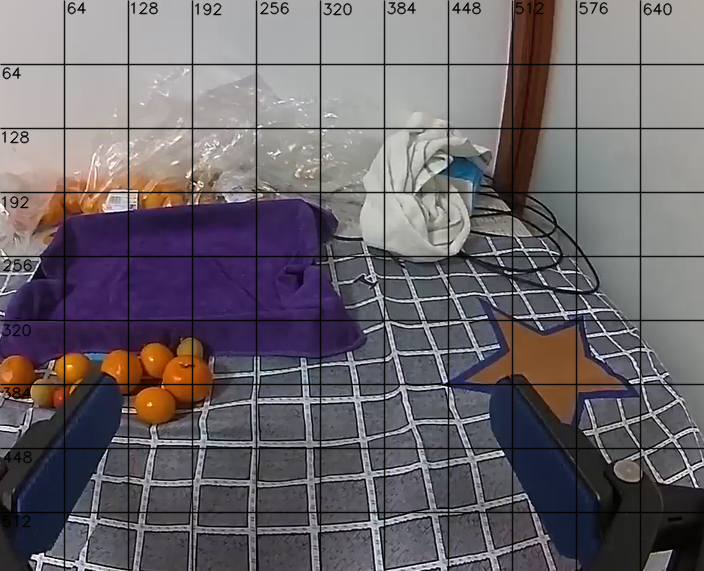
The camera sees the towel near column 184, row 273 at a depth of 0.473 m.
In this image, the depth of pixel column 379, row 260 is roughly 0.511 m.
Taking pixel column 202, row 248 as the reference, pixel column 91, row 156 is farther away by 0.085 m.
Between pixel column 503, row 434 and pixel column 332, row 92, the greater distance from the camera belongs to pixel column 332, row 92.
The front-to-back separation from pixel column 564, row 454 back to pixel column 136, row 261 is 0.404 m.
